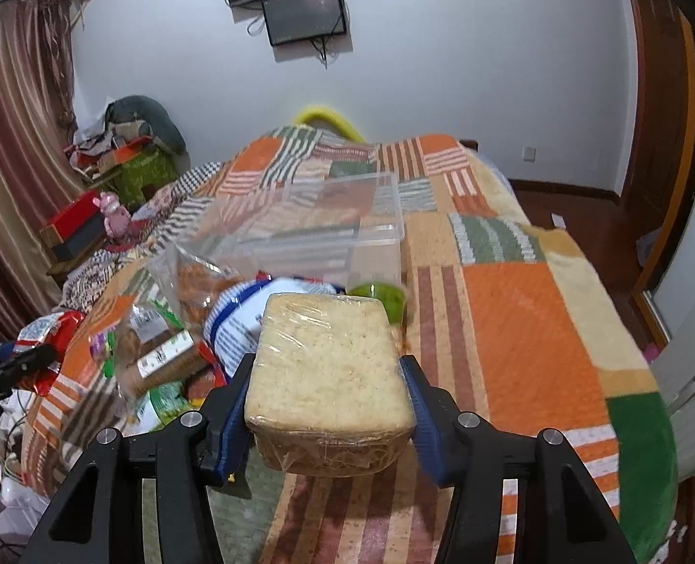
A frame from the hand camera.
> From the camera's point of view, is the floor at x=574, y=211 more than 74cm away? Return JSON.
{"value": true}
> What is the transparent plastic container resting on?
The transparent plastic container is resting on the bed.
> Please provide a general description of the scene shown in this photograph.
The photograph shows a room with pale walls, long curtains and a bed with a colourful patchwork-style cover. A black gripper in the foreground holds a pale, square item in clear wrapping, and several packaged items and a transparent container are set out on the bed.
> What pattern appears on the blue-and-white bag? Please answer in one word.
Stripes
